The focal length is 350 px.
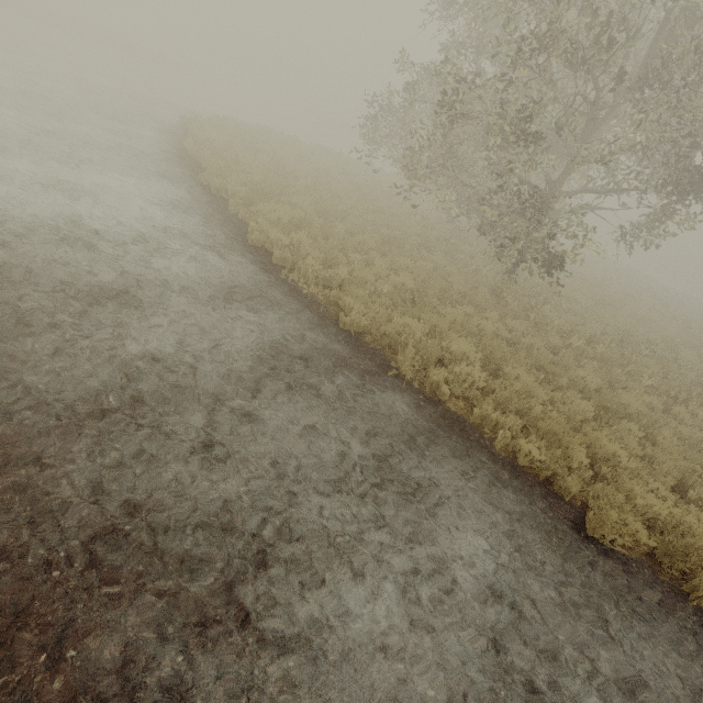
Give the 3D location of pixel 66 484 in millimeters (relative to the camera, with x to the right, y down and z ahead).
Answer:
(-2636, 1234, 3250)

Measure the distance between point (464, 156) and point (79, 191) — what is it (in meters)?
12.2

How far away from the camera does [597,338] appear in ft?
39.4

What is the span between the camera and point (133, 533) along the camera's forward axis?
3.14 meters

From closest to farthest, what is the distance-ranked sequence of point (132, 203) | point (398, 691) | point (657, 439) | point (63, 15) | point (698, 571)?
point (398, 691) < point (698, 571) < point (657, 439) < point (132, 203) < point (63, 15)

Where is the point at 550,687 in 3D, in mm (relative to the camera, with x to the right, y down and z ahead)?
(1915, 3224, 3377)

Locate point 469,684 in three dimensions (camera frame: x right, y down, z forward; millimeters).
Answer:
(1058, 2988, 3150)

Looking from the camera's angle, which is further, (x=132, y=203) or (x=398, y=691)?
(x=132, y=203)

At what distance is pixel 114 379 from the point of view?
4.37m

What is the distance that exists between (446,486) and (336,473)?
162 centimetres

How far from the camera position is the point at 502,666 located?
11.0 feet

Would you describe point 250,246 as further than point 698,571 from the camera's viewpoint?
Yes

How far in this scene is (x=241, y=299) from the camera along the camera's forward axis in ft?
22.4

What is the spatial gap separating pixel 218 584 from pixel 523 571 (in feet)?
11.5

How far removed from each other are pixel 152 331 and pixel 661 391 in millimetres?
12597

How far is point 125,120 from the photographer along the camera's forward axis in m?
14.9

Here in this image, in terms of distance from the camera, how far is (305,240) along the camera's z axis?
9.05 metres

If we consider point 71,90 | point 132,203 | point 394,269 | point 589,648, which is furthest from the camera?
point 71,90

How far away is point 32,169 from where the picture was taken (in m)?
8.25

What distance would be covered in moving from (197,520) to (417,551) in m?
2.40

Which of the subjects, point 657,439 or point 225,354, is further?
point 657,439

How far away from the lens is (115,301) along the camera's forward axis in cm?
552

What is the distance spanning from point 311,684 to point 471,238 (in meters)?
17.9
